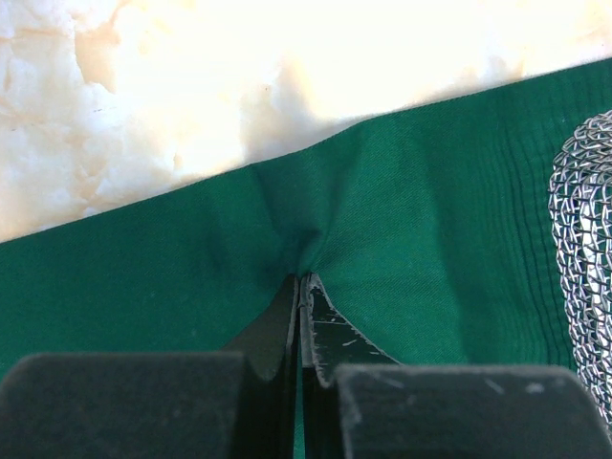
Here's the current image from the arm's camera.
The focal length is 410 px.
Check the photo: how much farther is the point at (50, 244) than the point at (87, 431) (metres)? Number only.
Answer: 0.110
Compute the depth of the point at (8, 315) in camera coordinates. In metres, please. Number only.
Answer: 0.142
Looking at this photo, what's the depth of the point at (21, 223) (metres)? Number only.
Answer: 0.137
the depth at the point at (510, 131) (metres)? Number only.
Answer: 0.149
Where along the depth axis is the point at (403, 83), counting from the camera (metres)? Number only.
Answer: 0.143
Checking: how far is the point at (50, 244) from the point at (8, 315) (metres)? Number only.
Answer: 0.030
